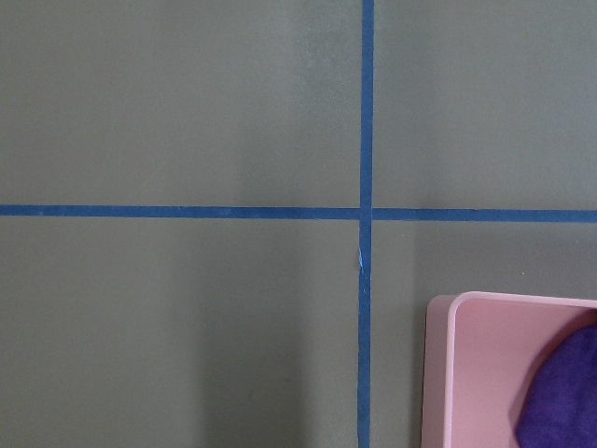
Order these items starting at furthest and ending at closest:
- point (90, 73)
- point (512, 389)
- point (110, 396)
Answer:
point (90, 73), point (110, 396), point (512, 389)

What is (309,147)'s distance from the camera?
1.230 ft

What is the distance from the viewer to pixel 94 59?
39.6cm

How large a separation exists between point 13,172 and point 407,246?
0.36 m

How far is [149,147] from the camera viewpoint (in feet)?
1.26

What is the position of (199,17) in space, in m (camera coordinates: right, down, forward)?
(-0.091, -0.187, 0.392)

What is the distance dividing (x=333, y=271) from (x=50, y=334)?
254 mm

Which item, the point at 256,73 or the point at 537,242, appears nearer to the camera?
the point at 537,242

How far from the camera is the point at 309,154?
0.37 metres

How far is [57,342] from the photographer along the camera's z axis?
1.237ft

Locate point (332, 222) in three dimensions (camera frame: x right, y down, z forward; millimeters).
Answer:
(28, 0, 368)

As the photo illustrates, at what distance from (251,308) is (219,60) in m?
0.22

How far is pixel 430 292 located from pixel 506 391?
9.6cm

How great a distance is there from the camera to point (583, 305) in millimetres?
253

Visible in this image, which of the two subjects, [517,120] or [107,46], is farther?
[107,46]

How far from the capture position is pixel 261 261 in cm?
37.0

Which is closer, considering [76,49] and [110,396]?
[110,396]

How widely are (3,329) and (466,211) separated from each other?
417 mm

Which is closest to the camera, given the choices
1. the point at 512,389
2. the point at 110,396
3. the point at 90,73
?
the point at 512,389

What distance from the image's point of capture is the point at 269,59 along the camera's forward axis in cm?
38.4

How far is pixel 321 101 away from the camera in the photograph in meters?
0.38

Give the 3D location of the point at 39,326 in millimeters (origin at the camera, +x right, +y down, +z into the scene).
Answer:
(-229, 91, 379)

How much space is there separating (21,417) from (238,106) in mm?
331
